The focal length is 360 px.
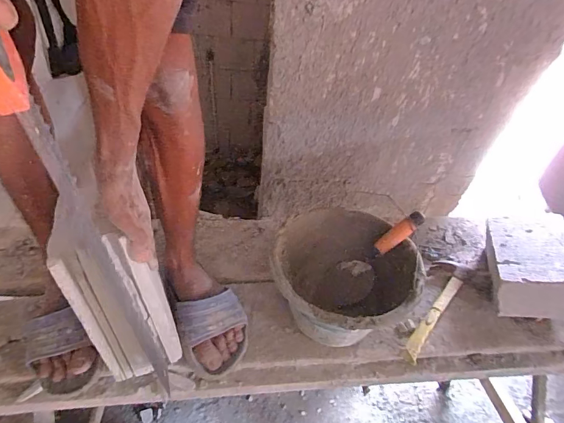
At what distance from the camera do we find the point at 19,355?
61.3 cm

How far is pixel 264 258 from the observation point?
80.5 centimetres

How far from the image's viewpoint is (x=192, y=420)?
1588 millimetres

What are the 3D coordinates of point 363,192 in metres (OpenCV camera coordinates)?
(0.274, -0.062, 1.206)

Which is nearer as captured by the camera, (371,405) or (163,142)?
(163,142)

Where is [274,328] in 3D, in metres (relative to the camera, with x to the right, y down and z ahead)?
(-0.015, 0.221, 0.684)

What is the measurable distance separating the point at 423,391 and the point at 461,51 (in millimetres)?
1588

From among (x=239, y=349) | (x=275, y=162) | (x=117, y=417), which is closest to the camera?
(x=239, y=349)

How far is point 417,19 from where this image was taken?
811mm

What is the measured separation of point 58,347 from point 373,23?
0.88 m

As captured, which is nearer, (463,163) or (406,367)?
(406,367)

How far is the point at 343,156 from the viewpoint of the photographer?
3.582ft

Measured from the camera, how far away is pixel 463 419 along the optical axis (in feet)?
5.67

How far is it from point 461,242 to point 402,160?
0.35 metres

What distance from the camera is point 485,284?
0.80 metres

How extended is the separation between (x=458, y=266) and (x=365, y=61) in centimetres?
52.9

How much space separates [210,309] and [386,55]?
700 millimetres

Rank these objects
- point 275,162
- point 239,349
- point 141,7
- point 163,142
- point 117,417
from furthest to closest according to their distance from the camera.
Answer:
point 117,417 → point 275,162 → point 239,349 → point 163,142 → point 141,7

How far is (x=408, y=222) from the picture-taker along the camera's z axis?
63.3cm

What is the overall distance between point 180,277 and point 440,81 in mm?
816

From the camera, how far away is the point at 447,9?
31.74 inches

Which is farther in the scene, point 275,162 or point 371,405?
point 371,405

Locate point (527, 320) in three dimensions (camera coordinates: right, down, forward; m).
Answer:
(0.502, 0.224, 0.738)
